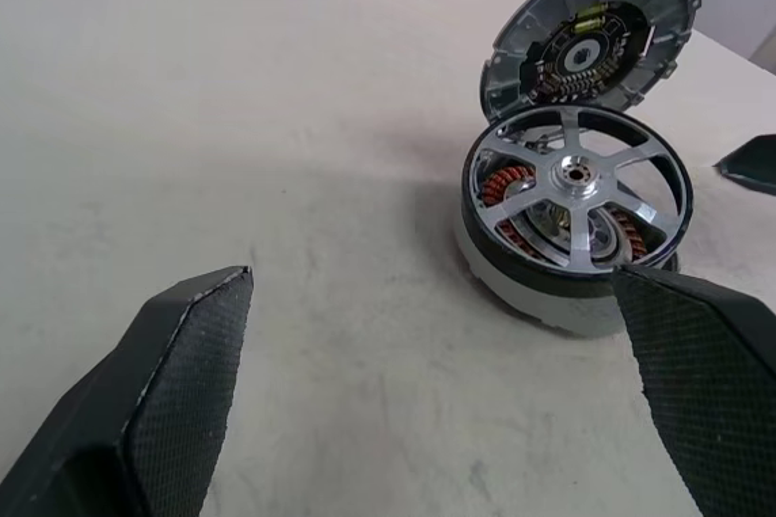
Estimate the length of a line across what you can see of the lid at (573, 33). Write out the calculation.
True size ≈ 6.9 cm
Edges: (495, 39), (691, 25)
Size in the image = sqrt((691 - 495)^2 + (39 - 25)^2) = 196 px
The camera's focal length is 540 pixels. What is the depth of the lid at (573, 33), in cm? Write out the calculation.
Distance from the camera = focal length * true size / size in the image = 540 * 6.9 / 196 = 19.0 cm
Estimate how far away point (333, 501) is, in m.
0.16
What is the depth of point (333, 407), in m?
0.18
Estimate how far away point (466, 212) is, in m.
0.21
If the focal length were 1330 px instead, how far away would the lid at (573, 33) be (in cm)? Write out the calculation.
Distance from the camera = focal length * true size / size in the image = 1330 * 6.9 / 196 = 46.8 cm
